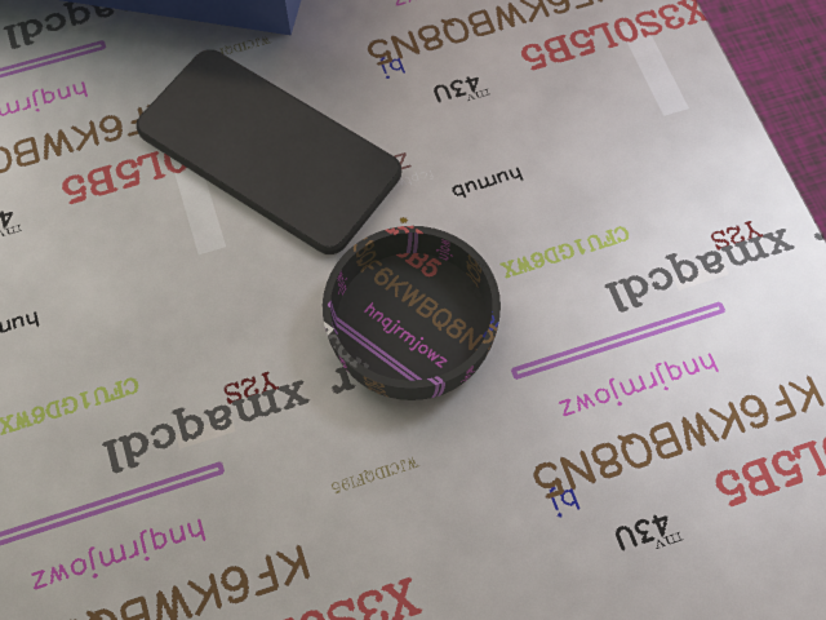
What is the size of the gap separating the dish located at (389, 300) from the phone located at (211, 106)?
0.014 metres
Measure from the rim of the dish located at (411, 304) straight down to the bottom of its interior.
0.022 metres
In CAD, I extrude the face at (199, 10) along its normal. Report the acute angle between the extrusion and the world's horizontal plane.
0 deg
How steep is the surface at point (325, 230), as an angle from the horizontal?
0 deg
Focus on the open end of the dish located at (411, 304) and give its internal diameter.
0.090 metres
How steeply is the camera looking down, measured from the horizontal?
66 deg
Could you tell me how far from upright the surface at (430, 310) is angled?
90 deg
